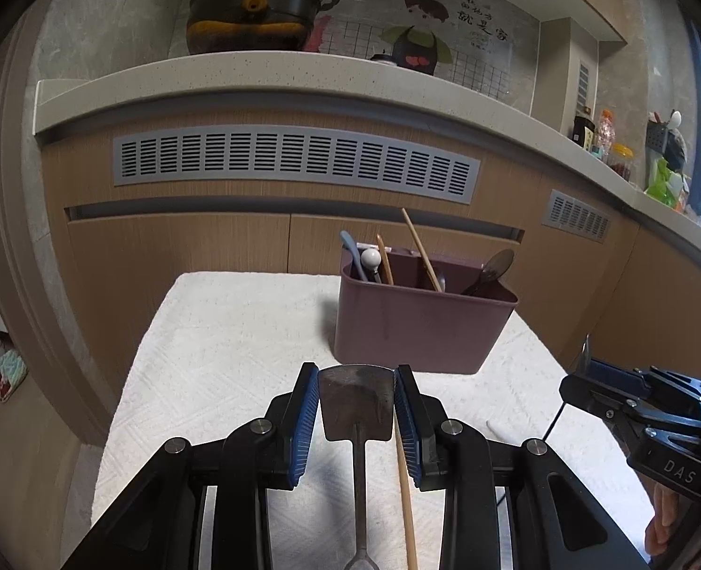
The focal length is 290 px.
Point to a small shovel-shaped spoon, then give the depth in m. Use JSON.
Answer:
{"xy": [356, 403], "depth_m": 0.110}

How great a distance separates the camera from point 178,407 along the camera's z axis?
211 mm

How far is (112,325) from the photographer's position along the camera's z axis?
1.461 feet

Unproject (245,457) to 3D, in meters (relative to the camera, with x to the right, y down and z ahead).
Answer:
(-0.028, 0.045, 0.063)

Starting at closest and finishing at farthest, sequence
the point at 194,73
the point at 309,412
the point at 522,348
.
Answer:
the point at 309,412, the point at 194,73, the point at 522,348

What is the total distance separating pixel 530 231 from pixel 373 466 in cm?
51.8

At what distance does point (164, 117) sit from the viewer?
0.299 m

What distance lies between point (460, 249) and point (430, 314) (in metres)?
0.274

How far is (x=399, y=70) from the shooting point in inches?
12.01

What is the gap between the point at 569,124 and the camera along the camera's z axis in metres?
0.711

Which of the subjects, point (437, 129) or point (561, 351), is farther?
point (561, 351)

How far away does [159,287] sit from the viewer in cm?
42.8

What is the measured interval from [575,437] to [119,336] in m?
0.786

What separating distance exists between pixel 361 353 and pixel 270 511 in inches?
7.00

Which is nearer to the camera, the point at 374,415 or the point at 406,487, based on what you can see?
the point at 374,415

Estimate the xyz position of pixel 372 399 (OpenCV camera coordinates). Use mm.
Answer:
(9, 46, 109)

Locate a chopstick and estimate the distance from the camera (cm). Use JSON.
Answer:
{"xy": [406, 504], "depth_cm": 17.2}

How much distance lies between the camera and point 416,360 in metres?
0.294

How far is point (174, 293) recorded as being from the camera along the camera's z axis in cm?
34.9
